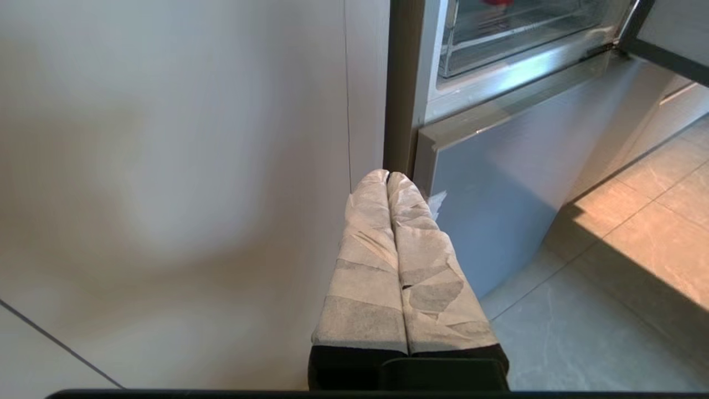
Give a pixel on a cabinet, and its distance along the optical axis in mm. (166, 167), 414 mm
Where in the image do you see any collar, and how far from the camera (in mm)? Not in view
